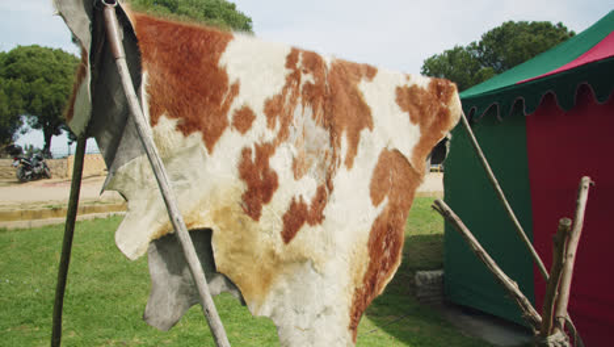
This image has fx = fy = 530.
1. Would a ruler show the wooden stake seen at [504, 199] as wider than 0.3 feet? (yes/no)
No.
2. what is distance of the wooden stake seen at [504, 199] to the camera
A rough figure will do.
12 feet.
